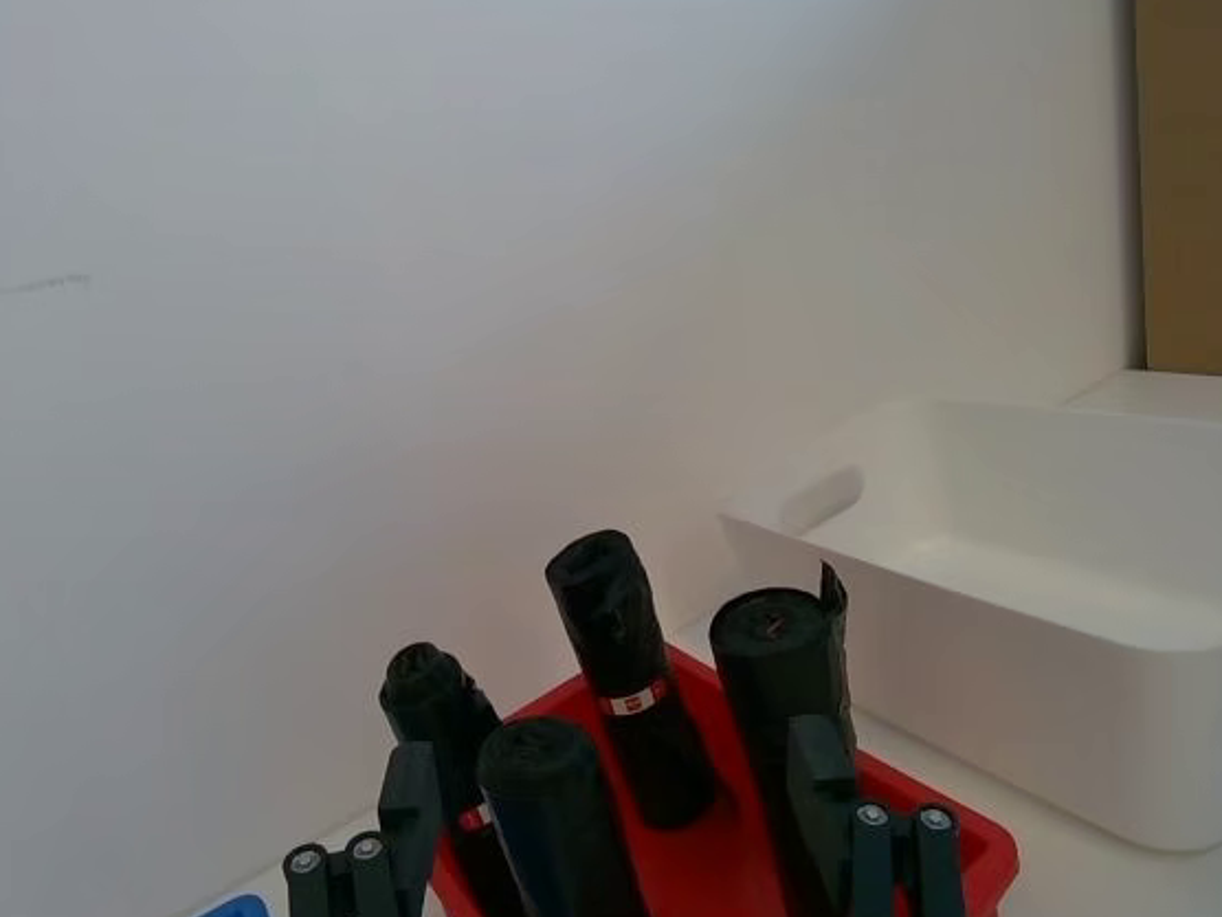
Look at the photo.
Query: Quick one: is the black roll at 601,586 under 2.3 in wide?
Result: Yes
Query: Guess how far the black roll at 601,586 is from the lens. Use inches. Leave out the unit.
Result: 15.5
